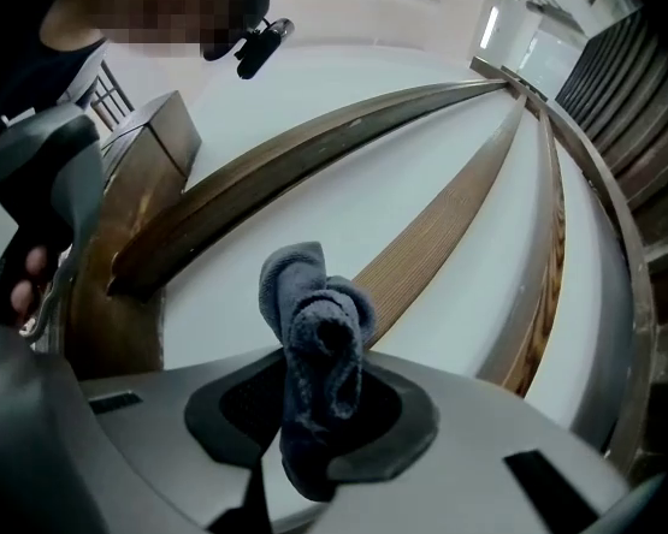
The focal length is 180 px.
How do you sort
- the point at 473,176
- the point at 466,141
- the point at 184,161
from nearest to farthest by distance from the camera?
the point at 473,176 → the point at 184,161 → the point at 466,141

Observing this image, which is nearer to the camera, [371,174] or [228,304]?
[228,304]

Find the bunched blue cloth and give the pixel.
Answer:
(315,342)

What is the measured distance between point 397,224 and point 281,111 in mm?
421

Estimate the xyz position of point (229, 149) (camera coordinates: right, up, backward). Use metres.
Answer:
(-0.219, 0.249, -0.307)

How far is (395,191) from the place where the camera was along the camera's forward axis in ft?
0.87

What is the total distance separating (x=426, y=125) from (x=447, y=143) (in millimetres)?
72

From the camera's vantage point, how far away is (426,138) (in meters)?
0.33

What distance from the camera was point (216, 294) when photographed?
0.21 m

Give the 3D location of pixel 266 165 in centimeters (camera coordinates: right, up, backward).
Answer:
(-7.4, 11.4, -17.8)

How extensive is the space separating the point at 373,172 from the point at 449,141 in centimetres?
24.6

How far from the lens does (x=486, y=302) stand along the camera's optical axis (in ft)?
0.66

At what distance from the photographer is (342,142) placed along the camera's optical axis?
23.2 cm

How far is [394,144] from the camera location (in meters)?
0.31

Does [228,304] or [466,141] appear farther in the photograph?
[466,141]

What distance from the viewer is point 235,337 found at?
0.637ft

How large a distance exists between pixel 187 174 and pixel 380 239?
388 mm

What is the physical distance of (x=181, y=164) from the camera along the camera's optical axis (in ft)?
0.83
